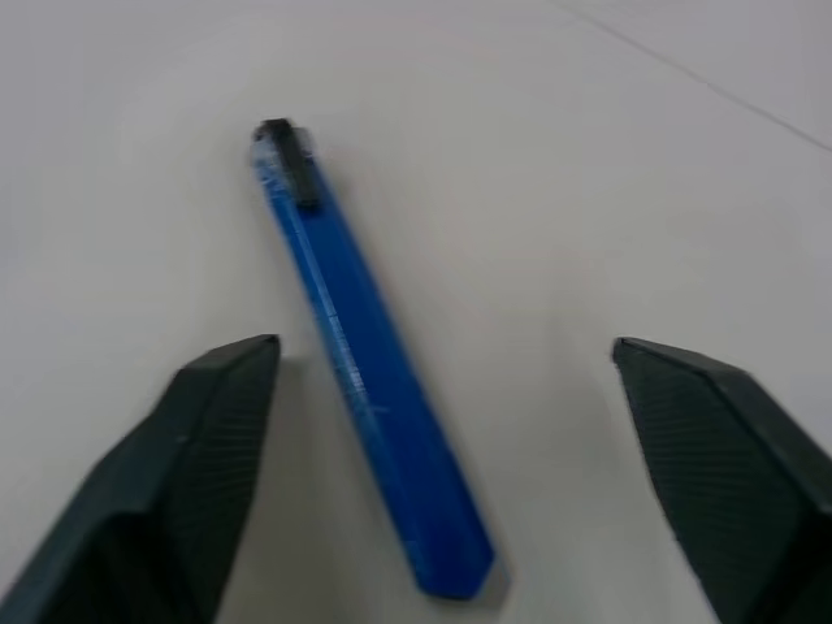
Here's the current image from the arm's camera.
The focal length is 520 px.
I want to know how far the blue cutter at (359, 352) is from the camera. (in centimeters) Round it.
Roughly 10 cm.
